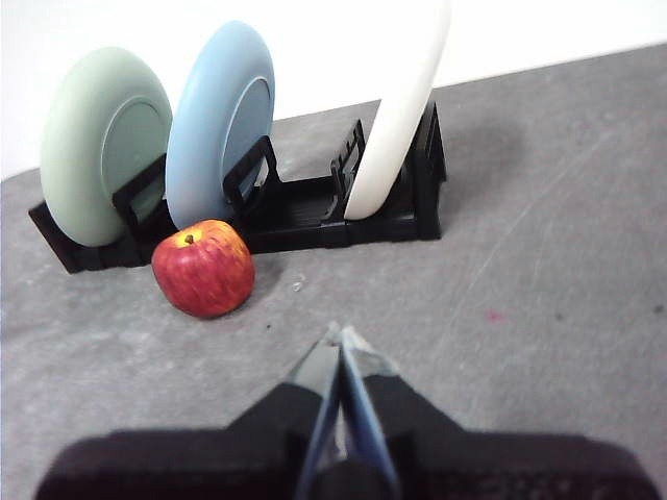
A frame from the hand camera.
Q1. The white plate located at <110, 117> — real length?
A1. 169 millimeters

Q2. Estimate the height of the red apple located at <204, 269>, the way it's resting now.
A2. 65 millimeters

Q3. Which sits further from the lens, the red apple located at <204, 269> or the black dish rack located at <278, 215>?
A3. the black dish rack

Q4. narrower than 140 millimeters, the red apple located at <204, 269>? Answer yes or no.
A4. yes

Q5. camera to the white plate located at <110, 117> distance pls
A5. 414 millimeters

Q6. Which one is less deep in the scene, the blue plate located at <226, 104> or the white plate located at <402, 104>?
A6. the white plate

